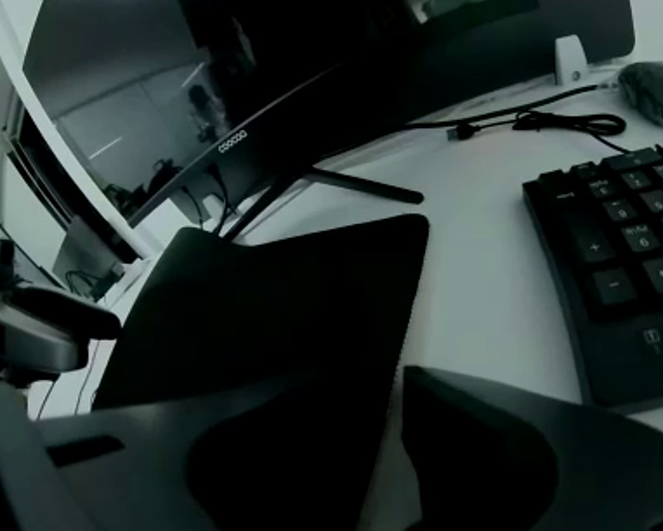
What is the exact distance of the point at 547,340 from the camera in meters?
0.085

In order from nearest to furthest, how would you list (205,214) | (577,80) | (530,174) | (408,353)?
(408,353) → (530,174) → (577,80) → (205,214)

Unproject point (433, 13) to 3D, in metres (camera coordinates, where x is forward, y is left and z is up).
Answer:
(0.137, -0.069, 0.190)

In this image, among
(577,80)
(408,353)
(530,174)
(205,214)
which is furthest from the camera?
(205,214)

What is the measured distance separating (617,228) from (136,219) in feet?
1.857

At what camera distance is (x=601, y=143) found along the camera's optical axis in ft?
0.402

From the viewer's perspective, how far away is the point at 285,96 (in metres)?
0.216

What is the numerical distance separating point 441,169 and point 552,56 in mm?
226

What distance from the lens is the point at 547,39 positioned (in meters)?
0.176

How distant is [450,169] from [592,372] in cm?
19.6

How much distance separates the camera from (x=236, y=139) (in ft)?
0.854

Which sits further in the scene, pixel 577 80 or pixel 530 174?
pixel 577 80

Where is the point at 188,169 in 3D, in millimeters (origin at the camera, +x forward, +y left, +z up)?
(304, 182, 116)

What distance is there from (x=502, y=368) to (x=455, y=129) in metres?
0.243

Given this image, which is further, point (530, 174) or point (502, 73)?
point (502, 73)

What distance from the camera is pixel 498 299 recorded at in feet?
0.360

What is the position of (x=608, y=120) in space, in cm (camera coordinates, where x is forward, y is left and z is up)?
(12.4, -22.3, 11.7)

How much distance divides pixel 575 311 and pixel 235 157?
0.320 metres

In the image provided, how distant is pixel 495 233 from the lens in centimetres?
13.6

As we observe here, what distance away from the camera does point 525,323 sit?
0.312 feet

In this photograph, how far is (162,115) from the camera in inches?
10.13

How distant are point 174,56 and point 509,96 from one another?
393 mm

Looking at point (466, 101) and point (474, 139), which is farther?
point (466, 101)
